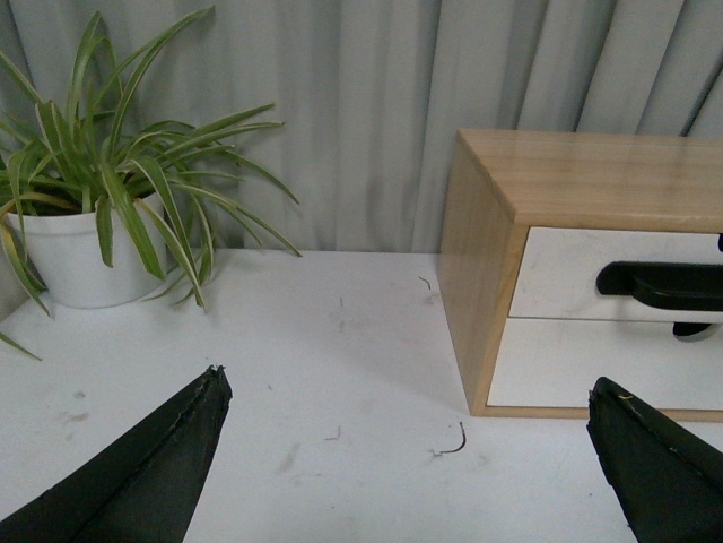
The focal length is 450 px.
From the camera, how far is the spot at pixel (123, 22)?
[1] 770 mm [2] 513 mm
[2]
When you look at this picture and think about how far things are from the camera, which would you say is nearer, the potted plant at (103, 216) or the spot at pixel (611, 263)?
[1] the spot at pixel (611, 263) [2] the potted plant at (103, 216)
[1]
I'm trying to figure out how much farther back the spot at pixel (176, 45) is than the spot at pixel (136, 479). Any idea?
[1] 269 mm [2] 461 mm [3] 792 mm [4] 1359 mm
[2]
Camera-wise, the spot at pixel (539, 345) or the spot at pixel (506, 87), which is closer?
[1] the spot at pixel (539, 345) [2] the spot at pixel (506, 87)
[1]
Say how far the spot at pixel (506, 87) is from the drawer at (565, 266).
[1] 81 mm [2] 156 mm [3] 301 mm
[3]
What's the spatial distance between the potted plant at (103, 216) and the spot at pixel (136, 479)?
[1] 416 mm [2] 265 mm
[1]
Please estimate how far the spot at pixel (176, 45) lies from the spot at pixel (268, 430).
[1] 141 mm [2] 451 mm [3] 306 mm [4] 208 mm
[2]
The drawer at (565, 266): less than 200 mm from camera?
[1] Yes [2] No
[2]
